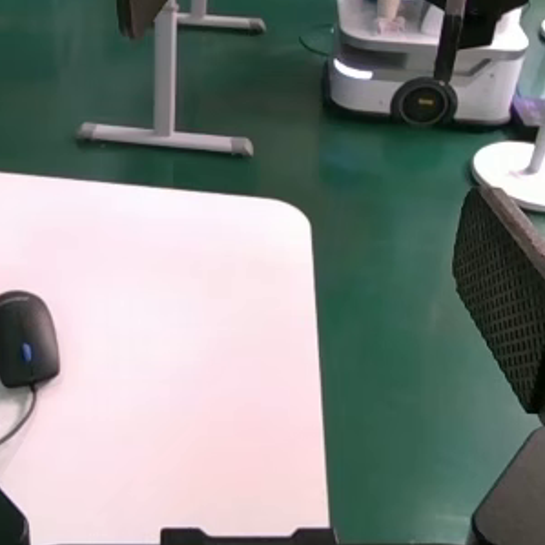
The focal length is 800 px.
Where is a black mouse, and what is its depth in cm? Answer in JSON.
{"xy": [15, 318], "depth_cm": 66.2}
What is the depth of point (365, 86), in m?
2.55
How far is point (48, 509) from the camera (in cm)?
56.6
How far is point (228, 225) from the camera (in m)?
0.86
